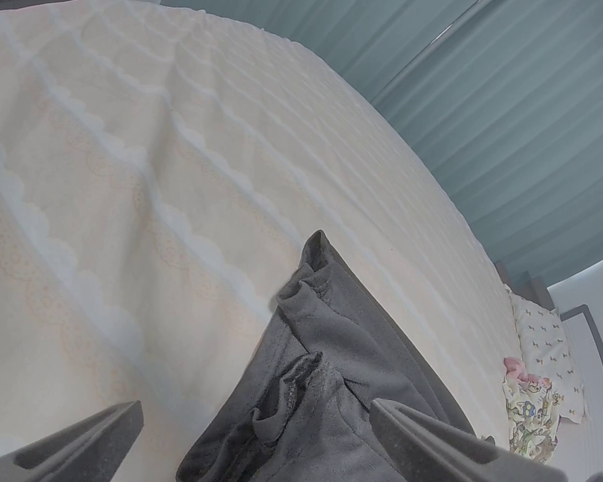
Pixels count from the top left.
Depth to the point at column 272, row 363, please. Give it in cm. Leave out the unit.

12.9

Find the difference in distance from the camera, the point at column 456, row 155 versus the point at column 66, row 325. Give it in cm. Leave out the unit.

125.4

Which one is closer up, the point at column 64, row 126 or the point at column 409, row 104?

point at column 64, row 126

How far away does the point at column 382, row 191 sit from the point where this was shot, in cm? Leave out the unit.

43.8

